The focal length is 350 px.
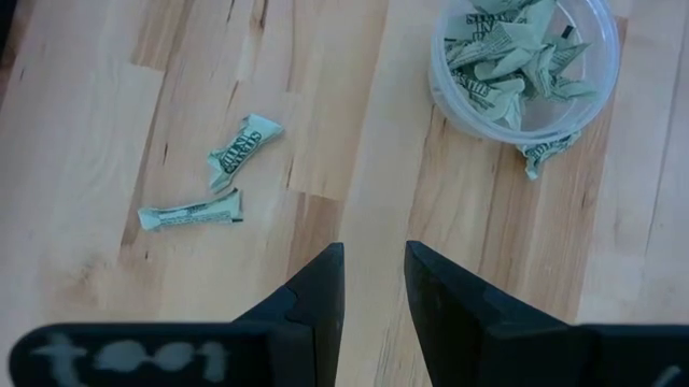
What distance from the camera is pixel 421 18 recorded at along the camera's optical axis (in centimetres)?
23.9

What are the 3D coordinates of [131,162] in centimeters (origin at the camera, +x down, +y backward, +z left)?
(-2.2, -21.7, 13.5)

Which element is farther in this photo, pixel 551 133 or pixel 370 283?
pixel 370 283

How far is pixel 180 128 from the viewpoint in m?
0.221

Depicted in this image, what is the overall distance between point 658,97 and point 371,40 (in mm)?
215

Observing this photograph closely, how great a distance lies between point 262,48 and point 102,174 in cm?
12.8

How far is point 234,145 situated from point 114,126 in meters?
0.078

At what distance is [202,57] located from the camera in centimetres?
22.4

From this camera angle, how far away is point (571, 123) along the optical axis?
0.190 metres

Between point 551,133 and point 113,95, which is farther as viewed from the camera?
point 113,95

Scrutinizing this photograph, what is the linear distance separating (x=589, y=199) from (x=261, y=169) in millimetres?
229

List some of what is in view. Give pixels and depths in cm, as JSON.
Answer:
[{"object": "cup", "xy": [525, 66], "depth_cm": 19.1}]

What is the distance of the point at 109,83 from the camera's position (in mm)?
218

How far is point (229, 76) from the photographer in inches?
8.86

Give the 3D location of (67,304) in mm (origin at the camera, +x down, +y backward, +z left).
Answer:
(65, -209, 170)

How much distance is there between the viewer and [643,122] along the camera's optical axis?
0.251 meters

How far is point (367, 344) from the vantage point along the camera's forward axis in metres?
0.226
